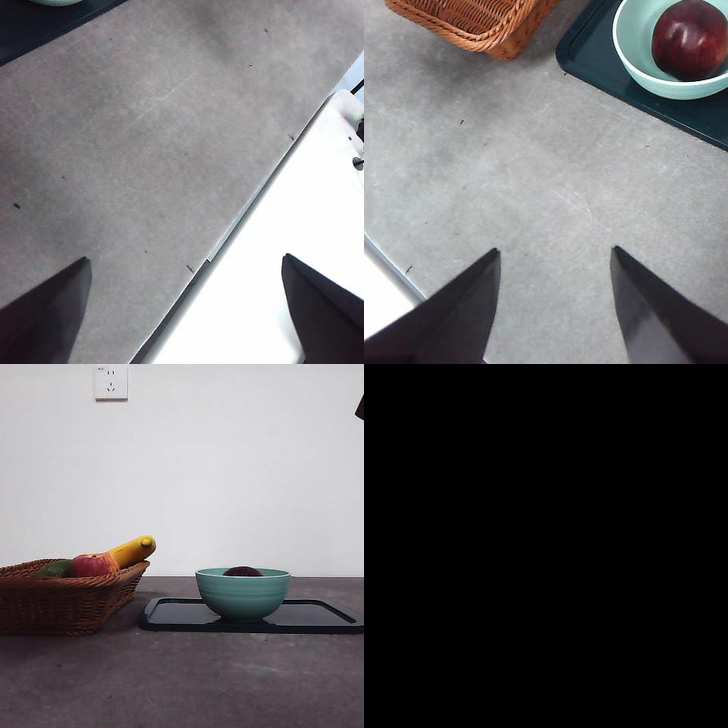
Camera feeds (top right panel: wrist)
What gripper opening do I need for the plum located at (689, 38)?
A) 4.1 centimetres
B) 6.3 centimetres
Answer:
B
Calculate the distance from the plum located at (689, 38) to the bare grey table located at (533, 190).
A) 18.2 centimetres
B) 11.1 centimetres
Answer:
A
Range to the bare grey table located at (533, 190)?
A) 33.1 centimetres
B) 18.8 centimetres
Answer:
A
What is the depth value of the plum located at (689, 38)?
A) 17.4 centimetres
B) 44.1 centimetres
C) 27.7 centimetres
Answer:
C
